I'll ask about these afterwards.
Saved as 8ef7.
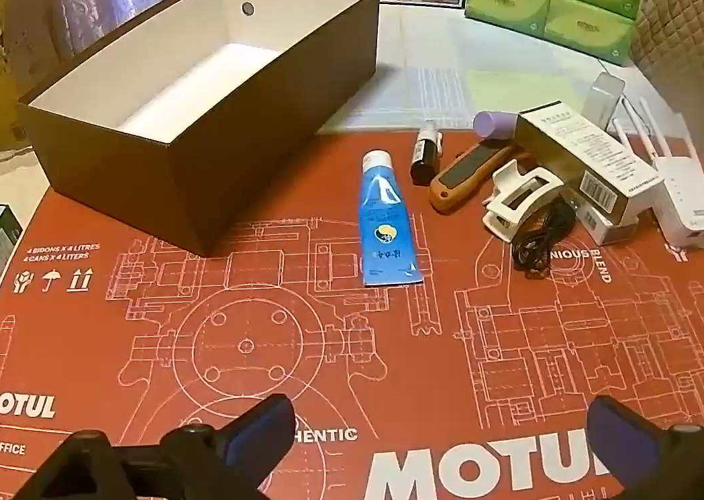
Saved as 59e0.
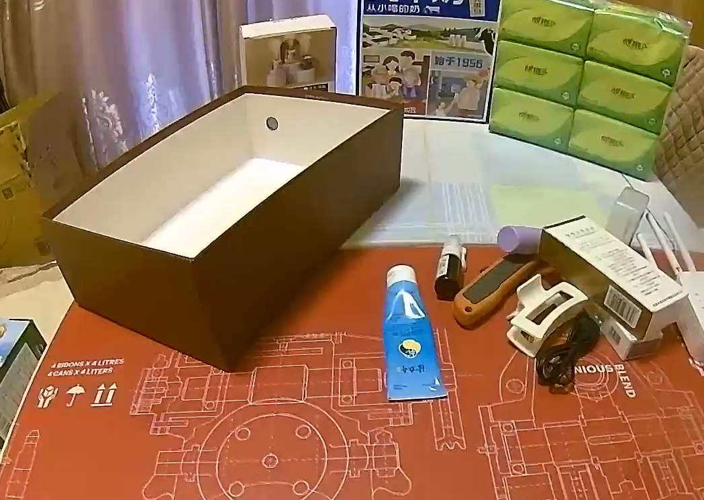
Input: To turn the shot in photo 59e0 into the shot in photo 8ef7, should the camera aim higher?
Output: No
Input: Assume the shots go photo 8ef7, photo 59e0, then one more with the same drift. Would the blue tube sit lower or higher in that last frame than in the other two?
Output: Lower
